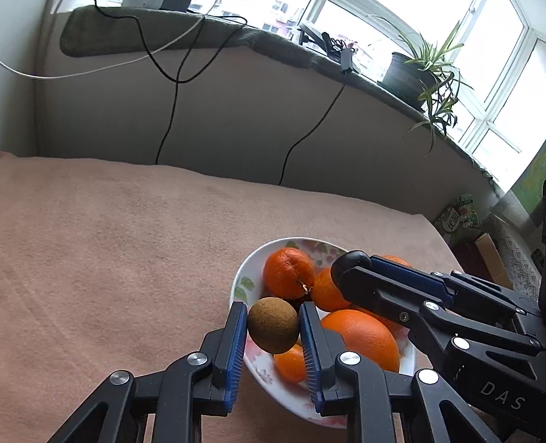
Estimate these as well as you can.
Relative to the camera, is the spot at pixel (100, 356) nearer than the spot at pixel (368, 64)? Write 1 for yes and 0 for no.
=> 1
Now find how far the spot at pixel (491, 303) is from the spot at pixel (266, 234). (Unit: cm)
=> 22.4 cm.
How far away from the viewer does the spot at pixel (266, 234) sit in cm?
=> 28.2 cm.
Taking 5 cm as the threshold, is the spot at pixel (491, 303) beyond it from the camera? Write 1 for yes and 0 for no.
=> 1
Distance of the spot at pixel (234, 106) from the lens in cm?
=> 39.6 cm.
